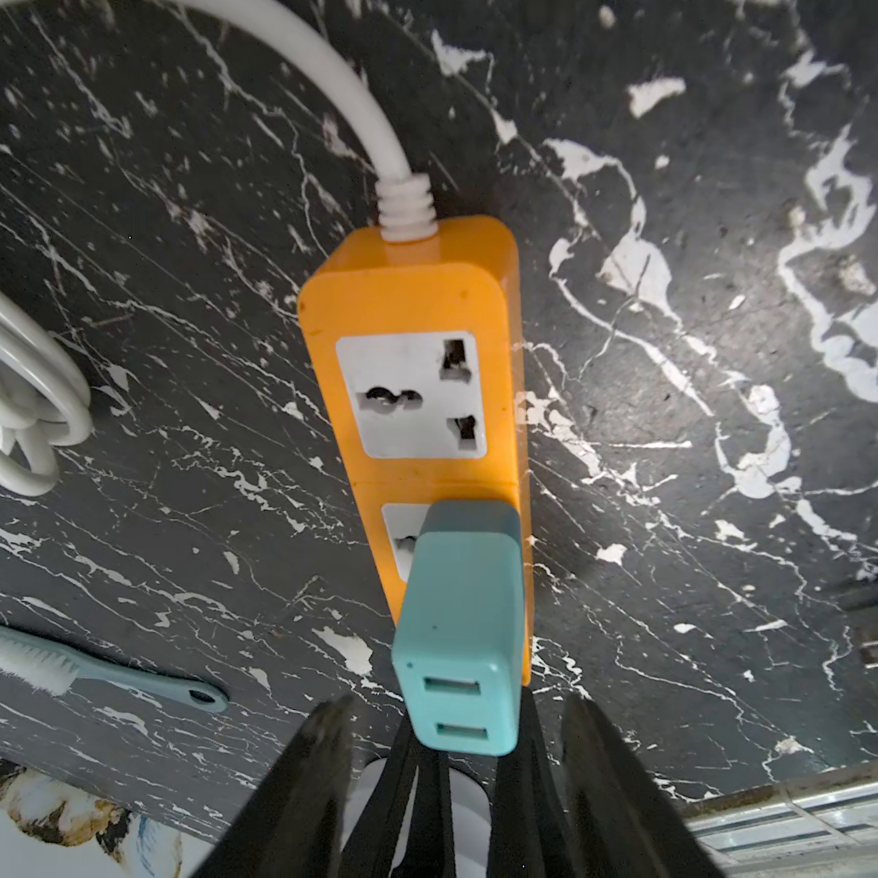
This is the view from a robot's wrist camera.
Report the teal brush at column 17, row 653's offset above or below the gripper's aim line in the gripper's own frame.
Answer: down 14.9 cm
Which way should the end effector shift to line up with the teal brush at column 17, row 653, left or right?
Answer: left
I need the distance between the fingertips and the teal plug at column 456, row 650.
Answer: 1.3 cm
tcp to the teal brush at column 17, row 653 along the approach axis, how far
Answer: 14.7 cm
